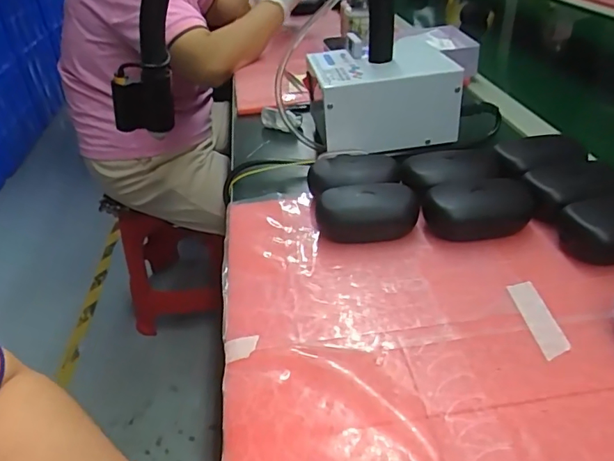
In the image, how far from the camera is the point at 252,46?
853mm

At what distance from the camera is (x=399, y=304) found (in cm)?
35.7

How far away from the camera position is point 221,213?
41.33 inches

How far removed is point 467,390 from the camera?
0.291 metres

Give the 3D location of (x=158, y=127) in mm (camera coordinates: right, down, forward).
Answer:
(-182, -126, 603)

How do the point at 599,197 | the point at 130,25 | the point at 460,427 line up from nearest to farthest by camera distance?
the point at 460,427 → the point at 599,197 → the point at 130,25

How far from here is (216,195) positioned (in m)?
1.051

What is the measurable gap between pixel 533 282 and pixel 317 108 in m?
0.400

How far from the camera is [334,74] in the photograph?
54.1 cm

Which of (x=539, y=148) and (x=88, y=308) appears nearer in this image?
(x=539, y=148)

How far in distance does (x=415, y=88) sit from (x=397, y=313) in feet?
0.886

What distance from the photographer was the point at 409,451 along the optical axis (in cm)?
26.3

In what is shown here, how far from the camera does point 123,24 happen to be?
85.0 cm

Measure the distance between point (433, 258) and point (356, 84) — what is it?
0.693ft

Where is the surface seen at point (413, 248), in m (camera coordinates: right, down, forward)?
(0.088, 0.015, 0.404)

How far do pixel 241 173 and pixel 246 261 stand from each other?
157 mm

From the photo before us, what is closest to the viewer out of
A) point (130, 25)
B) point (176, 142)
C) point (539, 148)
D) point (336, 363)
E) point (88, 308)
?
point (336, 363)

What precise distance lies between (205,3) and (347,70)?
27.75 inches

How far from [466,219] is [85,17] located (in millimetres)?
808

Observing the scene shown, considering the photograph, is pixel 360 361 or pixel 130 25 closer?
pixel 360 361

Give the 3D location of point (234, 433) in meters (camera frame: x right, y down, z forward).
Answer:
(-0.042, 0.118, 0.287)

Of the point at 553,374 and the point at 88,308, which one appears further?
the point at 88,308

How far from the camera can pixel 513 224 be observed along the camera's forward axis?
397 mm
